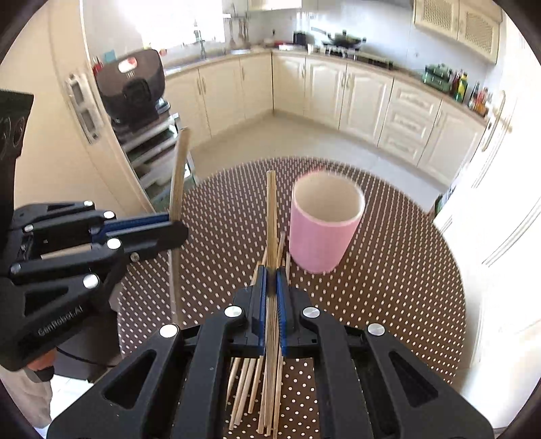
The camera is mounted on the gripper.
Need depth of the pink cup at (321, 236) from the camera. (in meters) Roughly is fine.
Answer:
0.20 meters.
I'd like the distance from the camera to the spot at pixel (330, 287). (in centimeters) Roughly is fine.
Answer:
24 centimeters.
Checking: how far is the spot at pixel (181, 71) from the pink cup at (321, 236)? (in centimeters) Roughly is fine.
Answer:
152 centimeters.
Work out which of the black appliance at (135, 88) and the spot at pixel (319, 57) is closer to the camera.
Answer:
The black appliance at (135, 88).
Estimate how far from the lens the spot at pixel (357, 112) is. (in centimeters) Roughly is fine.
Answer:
148 centimeters.
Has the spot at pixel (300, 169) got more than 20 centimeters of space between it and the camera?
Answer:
Yep.
